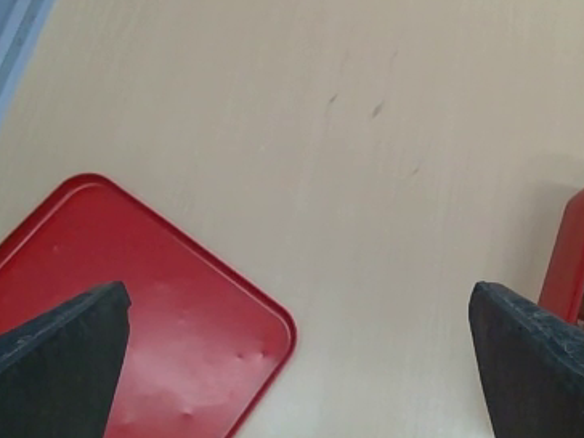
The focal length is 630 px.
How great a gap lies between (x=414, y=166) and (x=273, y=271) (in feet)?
0.410

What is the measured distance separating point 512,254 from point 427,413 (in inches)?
4.83

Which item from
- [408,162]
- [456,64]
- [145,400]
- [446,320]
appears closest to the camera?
[145,400]

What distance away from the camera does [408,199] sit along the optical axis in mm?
430

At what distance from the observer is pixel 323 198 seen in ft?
1.402

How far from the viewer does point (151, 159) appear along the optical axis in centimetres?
43.1

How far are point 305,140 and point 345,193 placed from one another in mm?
48

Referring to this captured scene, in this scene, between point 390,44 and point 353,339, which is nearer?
point 353,339

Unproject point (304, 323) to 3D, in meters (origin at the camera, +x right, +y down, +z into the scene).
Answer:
(0.008, 0.066, 0.398)

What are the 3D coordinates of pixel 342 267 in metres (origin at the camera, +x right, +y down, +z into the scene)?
(0.033, 0.032, 0.412)

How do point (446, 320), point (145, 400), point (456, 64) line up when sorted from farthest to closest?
point (456, 64) → point (446, 320) → point (145, 400)

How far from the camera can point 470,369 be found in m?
0.393

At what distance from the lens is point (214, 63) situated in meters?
0.459

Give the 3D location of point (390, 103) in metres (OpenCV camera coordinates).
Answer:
(0.072, -0.084, 0.455)

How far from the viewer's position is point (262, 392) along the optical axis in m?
0.382

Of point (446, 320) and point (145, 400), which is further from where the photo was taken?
point (446, 320)

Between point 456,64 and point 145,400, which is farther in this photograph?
point 456,64

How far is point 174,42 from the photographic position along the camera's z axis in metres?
0.463

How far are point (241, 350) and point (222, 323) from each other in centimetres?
2.1

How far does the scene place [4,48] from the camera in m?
0.475

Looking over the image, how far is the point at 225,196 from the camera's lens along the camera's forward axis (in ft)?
1.392

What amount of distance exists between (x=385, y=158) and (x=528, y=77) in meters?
0.134

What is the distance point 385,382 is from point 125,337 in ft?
0.871
